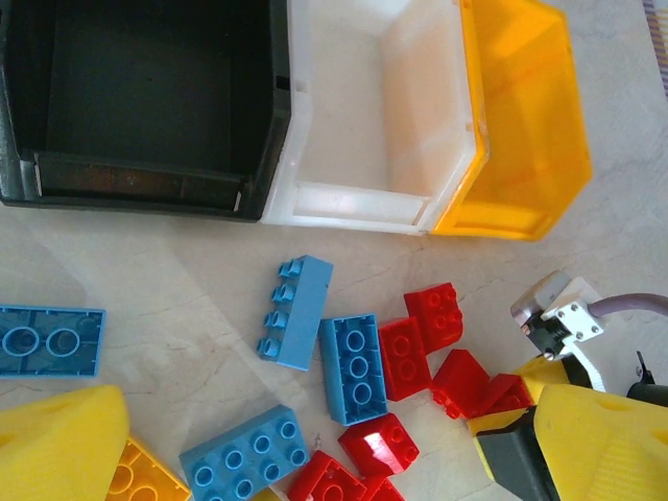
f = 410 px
Of the gripper's right or left sides in the wrist camera view, which one lacks the red lego located at (x=432, y=305)?
Answer: left
To carry the red lego located at (x=432, y=305) over to the blue lego located at (x=235, y=464), should the arm head toward the left side of the frame?
Answer: yes
Scanning the photo from top to bottom, which of the blue lego located at (x=235, y=464) or the red lego located at (x=432, y=305) would you reach last?
Answer: the blue lego
Measuring in pixels up from the bottom edge of the photo, is the blue brick located at (x=300, y=296) at a greater height than the blue lego located at (x=235, y=464)?
Answer: yes
